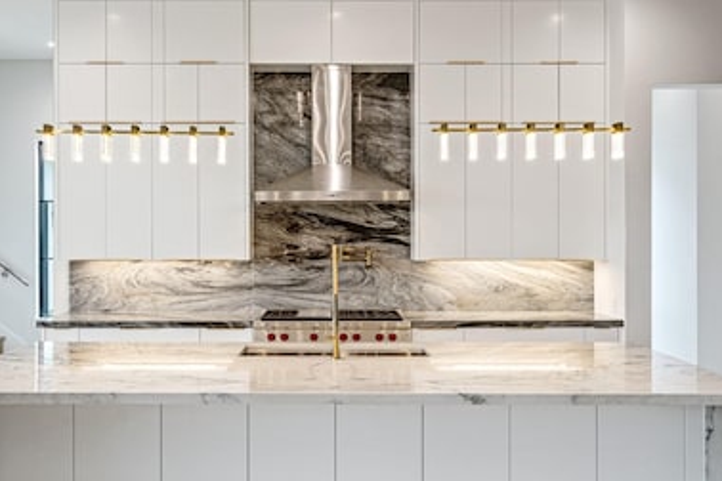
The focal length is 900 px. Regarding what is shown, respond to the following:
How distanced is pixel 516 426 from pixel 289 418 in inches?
35.3

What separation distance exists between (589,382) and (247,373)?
1249 millimetres

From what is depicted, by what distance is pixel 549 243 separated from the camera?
5979mm

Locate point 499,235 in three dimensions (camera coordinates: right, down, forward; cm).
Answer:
(91, -3, 599)

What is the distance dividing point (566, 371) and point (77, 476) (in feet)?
6.40

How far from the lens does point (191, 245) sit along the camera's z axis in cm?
595

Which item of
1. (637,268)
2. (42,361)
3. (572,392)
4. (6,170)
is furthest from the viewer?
(6,170)

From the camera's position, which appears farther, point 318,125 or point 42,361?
point 318,125

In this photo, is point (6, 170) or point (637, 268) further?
point (6, 170)

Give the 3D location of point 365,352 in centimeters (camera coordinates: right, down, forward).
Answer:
(2, 52, 426)

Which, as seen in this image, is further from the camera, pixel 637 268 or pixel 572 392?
pixel 637 268

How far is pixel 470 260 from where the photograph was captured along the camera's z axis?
20.4 feet

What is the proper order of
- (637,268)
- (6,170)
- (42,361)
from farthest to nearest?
(6,170) > (637,268) > (42,361)

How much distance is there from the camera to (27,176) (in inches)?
331

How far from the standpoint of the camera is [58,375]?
335cm

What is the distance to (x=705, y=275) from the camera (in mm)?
6559

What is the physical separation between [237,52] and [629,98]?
251 centimetres

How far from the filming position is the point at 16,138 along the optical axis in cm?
836

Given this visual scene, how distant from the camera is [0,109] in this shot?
8.34m

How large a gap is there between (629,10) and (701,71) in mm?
591

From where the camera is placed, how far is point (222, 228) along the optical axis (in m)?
5.96

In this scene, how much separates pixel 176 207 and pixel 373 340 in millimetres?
1618

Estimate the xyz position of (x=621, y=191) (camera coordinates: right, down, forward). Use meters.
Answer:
(1.64, -0.31, 5.72)
